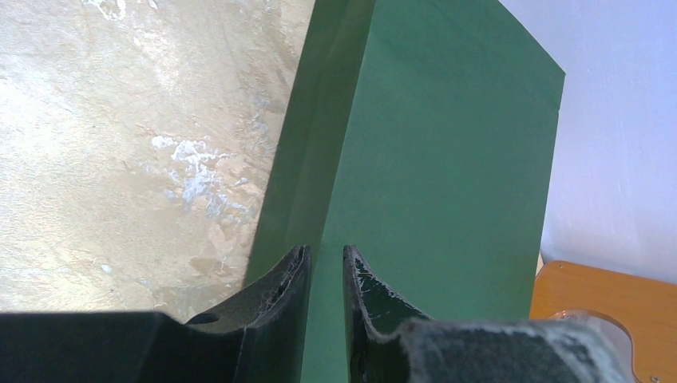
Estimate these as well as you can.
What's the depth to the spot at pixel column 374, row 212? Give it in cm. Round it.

20 centimetres

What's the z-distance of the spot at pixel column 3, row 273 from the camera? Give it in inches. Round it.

7 inches

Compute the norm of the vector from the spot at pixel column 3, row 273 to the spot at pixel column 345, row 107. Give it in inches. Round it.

8 inches

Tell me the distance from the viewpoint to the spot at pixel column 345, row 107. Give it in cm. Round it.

19 centimetres

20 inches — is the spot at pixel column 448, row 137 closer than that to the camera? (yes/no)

Yes

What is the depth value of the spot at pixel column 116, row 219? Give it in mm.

195 millimetres

